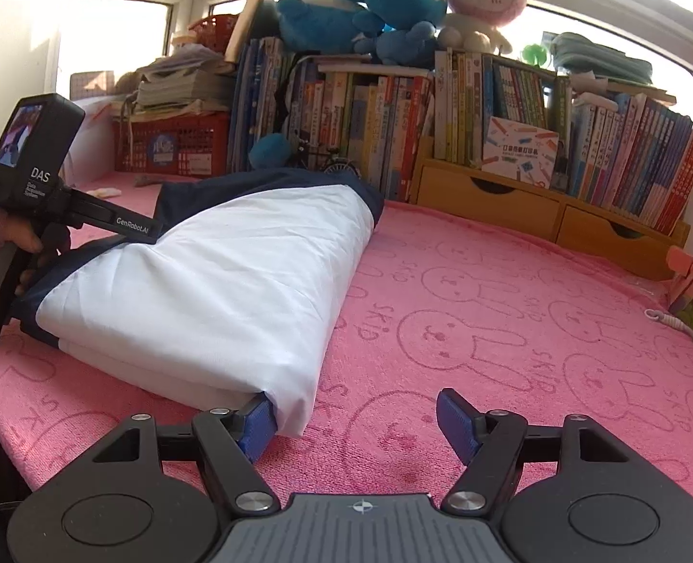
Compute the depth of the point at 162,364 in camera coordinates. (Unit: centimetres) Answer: 14.2 centimetres
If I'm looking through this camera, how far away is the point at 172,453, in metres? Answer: 0.076 metres
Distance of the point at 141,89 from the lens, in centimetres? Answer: 60.1 centimetres
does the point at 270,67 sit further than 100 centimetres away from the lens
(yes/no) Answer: No
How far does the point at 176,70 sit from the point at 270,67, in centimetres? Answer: 19.8 centimetres
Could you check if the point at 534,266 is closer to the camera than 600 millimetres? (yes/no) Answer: Yes
